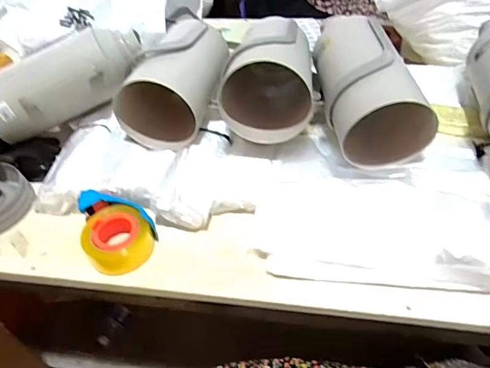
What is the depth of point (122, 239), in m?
0.650
